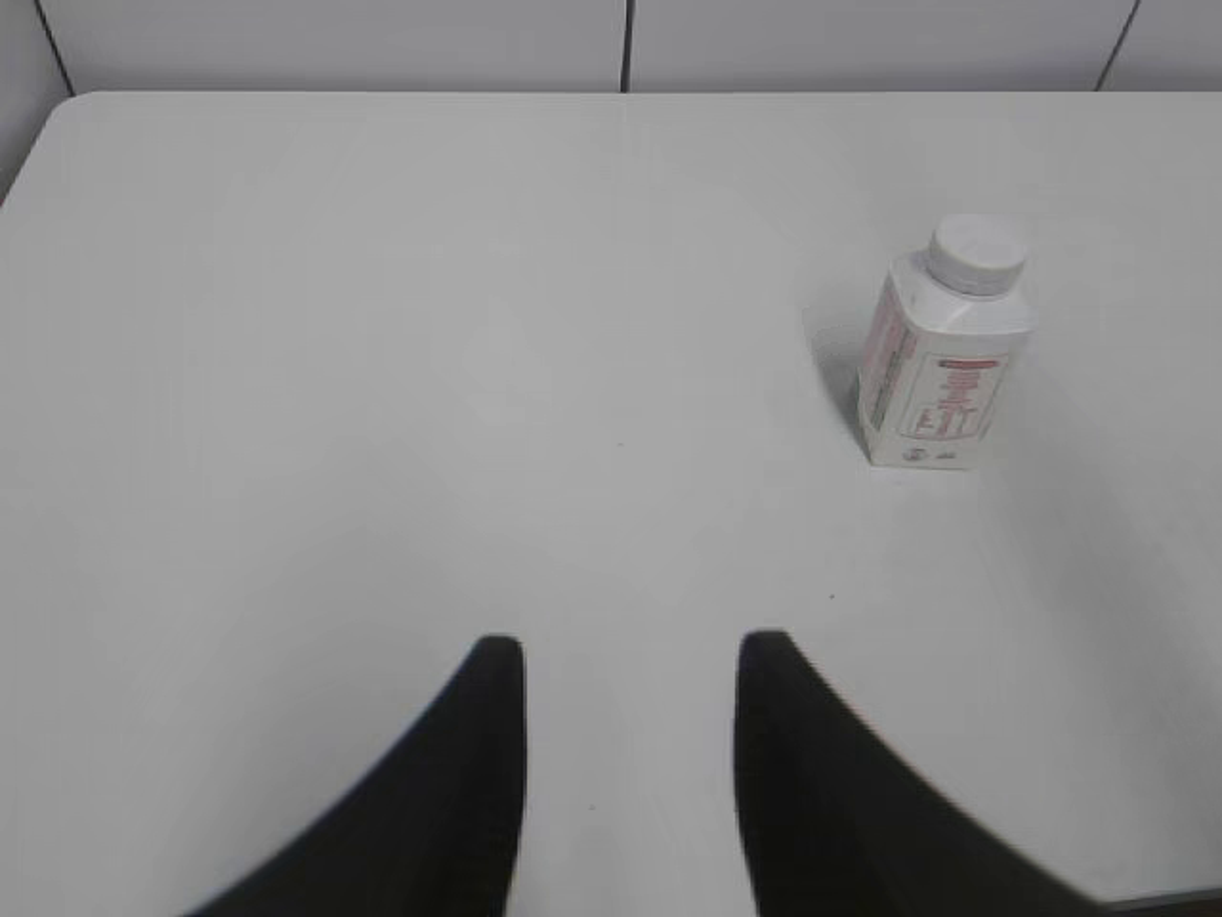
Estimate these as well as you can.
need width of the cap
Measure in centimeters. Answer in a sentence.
From the image, the width of the cap is estimated at 3.4 cm.
